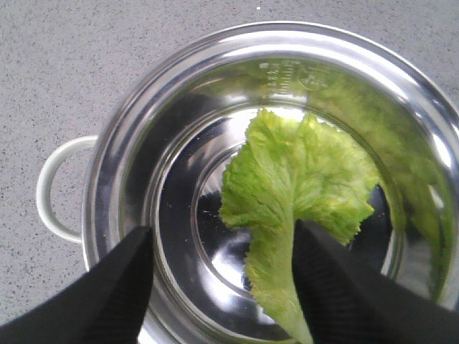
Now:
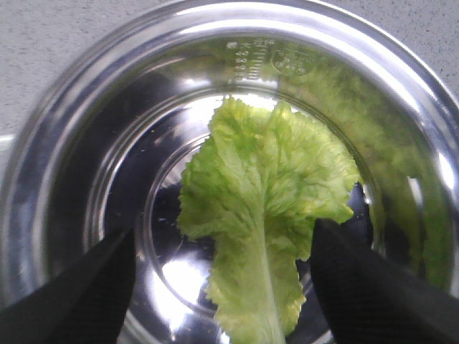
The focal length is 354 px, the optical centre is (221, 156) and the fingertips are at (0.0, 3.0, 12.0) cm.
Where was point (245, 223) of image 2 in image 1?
[277, 215]
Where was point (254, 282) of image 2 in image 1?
[285, 264]
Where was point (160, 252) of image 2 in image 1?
[204, 239]
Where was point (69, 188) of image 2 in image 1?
[135, 179]
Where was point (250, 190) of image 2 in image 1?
[281, 187]
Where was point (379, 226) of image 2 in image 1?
[399, 225]
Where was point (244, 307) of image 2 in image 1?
[275, 284]
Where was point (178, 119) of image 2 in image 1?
[220, 128]
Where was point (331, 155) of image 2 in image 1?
[354, 160]
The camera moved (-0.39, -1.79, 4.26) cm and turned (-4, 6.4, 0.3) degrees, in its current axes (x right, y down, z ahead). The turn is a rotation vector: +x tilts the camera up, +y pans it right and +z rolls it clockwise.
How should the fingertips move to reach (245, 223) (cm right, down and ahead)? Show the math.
Match in image 1: (277, 215)
Lens distortion: small
Without the rotation = (277, 215) rotated by (4, -6.4, -0.3) degrees = (237, 189)
Disparity in y = 189 − 223 = -34 px
Pixels from centre = 189 − 156 = 33 px
Depth = (focal length × move down − pixels from centre × move ahead) ÷ disparity = (354 × (-1.79) − 33 × 4.26) ÷ (-34) = (-633.66 − 140.58) ÷ (-34) = -774.24 ÷ (-34) = 22.8 cm
Right of the camera = (x − centre x) × depth ÷ focal length = (245 − 221) × 22.8 ÷ 354 = 1.5 cm
Down from the camera = (y − centre y) × depth ÷ focal length = (223 − 156) × 22.8 ÷ 354 = 4.3 cm
From the fingertips = (right, down, depth) − fingertips = (1.5, 4.3, 22.8) − (0.0, 3.0, 12.0) = (1.5, 1.3, 10.8) cm
Between the fingers? no
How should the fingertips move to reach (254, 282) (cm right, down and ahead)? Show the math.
Match in image 1: (285, 264)
Lens distortion: small
Without the rotation = (285, 264) rotated by (4, -6.4, -0.3) degrees = (244, 236)
Disparity in y = 236 − 282 = -46 px
Pixels from centre = 236 − 156 = 80 px
Depth = (focal length × move down − pixels from centre × move ahead) ÷ disparity = (354 × (-1.79) − 80 × 4.26) ÷ (-46) = (-633.66 − 340.8) ÷ (-46) = -974.46 ÷ (-46) = 21.2 cm
Right of the camera = (x − centre x) × depth ÷ focal length = (254 − 221) × 21.2 ÷ 354 = 2.0 cm
Down from the camera = (y − centre y) × depth ÷ focal length = (282 − 156) × 21.2 ÷ 354 = 7.5 cm
From the fingertips = (right, down, depth) − fingertips = (2.0, 7.5, 21.2) − (0.0, 3.0, 12.0) = (2.0, 4.5, 9.2) cm
Between the fingers? no
